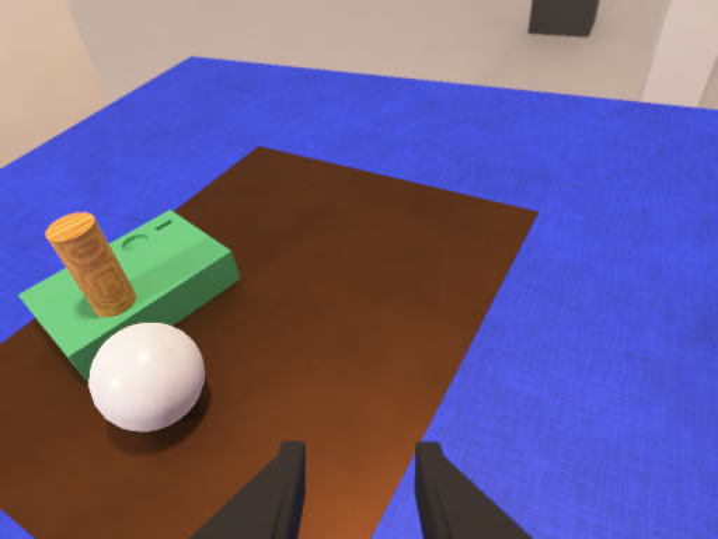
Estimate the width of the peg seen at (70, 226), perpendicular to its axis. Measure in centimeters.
2.6 cm
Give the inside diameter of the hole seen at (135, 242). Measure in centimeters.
1.9 cm
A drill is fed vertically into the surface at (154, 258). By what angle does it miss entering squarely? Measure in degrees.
0°
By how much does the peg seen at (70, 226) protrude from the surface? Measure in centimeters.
6.0 cm
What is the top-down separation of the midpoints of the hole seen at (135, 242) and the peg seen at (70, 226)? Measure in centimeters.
5.9 cm
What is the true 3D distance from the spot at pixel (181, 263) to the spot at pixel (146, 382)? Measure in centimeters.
11.4 cm
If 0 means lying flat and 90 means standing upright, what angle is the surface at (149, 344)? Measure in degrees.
21°
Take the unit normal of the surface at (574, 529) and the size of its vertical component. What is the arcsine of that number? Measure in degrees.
90°
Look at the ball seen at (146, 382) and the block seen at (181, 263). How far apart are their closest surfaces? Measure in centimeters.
2.3 cm
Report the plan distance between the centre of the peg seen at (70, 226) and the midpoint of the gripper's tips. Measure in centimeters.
22.9 cm
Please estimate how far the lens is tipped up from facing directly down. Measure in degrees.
47°
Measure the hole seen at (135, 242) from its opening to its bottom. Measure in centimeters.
0.3 cm
